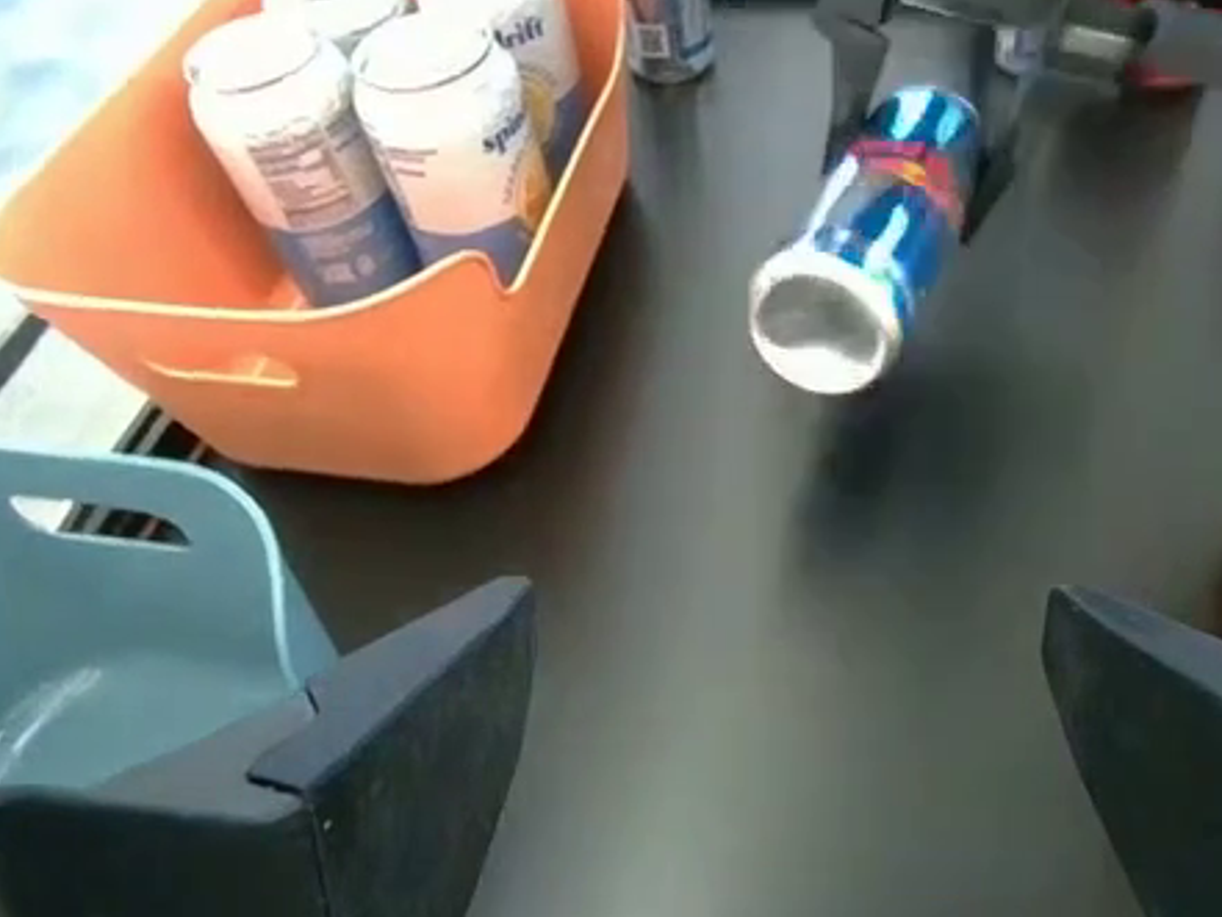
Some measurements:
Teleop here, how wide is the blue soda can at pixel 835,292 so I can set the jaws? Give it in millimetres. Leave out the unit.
49

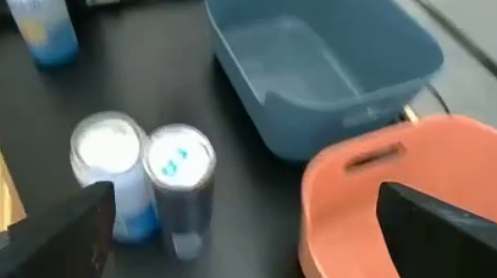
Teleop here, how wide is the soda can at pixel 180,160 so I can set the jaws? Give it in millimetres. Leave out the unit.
43

